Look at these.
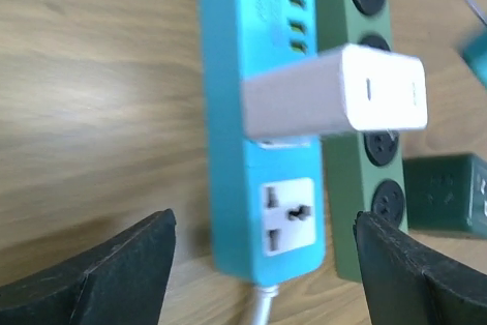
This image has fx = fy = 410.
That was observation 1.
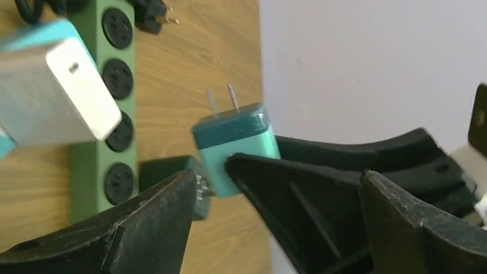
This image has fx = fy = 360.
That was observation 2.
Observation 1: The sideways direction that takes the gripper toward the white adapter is right.
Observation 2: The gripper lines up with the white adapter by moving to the left.
